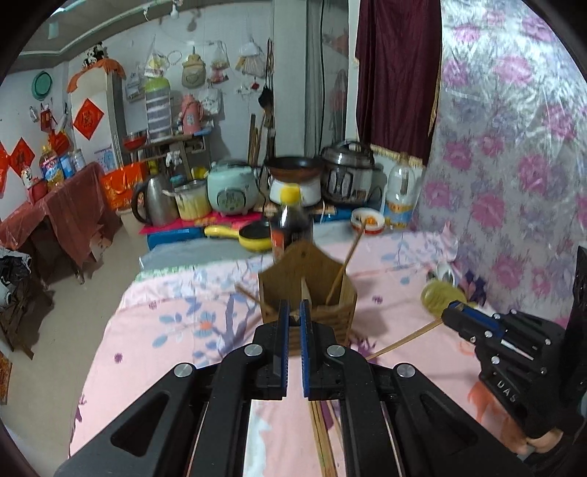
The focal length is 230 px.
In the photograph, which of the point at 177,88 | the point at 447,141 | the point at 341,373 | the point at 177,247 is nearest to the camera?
the point at 341,373

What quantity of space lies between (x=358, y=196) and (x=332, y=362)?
3.160ft

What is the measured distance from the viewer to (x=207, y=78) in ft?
5.338

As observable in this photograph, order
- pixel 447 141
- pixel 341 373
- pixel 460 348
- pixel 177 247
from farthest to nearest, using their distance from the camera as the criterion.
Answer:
pixel 177 247 > pixel 447 141 > pixel 460 348 > pixel 341 373

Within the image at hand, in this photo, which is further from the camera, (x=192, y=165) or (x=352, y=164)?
(x=192, y=165)

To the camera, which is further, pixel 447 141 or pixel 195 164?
pixel 195 164

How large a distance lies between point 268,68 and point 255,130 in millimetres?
695

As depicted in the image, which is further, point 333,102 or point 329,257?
point 333,102

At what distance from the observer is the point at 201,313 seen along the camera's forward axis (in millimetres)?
465

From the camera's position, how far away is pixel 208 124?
1.822 metres

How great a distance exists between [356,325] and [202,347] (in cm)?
30.9

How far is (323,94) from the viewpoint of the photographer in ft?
6.058

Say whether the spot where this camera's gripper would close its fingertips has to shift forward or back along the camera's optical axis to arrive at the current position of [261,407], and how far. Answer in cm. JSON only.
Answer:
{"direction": "forward", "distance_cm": 15.8}

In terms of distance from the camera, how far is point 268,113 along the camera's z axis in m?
1.953

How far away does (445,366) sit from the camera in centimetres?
31.7

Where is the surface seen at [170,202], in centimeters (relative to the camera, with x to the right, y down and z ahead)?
(-54.3, -20.9, 87.2)

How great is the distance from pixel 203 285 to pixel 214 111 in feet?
6.490

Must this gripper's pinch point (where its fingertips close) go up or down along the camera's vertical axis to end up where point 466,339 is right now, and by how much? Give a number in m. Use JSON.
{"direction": "down", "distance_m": 0.036}

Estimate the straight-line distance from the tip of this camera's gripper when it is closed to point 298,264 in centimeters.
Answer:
22.3

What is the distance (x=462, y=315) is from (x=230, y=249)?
0.677m

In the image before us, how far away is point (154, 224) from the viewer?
0.885 metres

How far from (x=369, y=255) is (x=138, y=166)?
1.843 meters

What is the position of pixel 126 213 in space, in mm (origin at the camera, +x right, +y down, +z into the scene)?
(-1425, -307, 1511)

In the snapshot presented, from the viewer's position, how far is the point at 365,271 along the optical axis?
57.9 cm

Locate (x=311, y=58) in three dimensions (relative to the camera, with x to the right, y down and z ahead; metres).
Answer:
(0.163, -1.848, 1.589)

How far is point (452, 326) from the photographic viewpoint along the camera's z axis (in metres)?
0.151

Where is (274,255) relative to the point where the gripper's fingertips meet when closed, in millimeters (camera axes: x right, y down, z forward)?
(-34, -25, 270)
